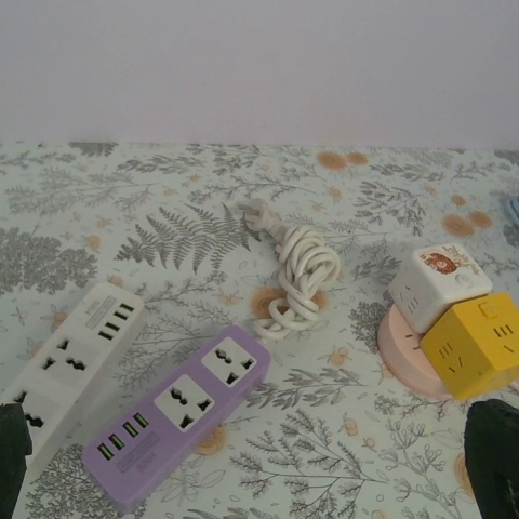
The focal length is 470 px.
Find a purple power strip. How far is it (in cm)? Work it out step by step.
Location: (154, 437)
Edges: (100, 486), (260, 344)
Size in pixels = √((260 − 100)² + (486 − 344)²) = 214 px
True size ≈ 15.7 cm
Depth = focal length × true size / size in pixels = 470 × 15.7 / 214 = 34.5 cm
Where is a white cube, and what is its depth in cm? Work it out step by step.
Location: (440, 278)
Edges: (398, 305), (472, 259)
Size in pixels = √((472 − 398)² + (305 − 259)²) = 87 px
True size ≈ 7.5 cm
Depth = focal length × true size / size in pixels = 470 × 7.5 / 87 = 40.5 cm
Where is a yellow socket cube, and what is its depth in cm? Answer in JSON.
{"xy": [482, 345], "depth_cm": 35.0}
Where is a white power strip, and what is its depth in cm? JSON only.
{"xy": [81, 351], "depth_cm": 36.3}
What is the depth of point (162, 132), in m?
0.591
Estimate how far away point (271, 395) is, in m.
0.394
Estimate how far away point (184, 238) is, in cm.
49.8
